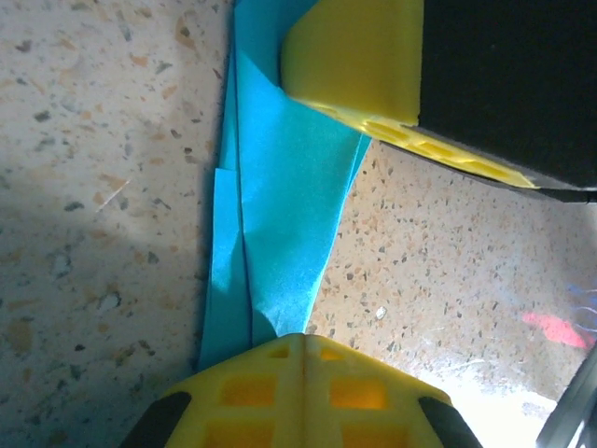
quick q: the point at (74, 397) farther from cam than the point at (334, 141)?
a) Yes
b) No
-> b) No
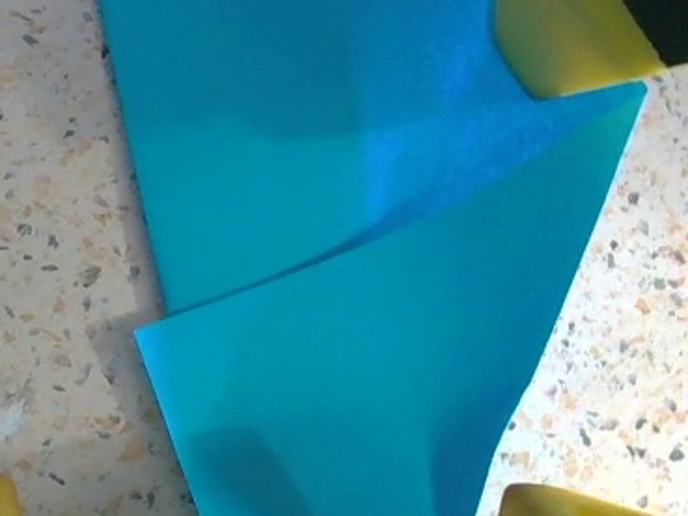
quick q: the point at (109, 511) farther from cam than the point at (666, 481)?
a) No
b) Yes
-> a) No
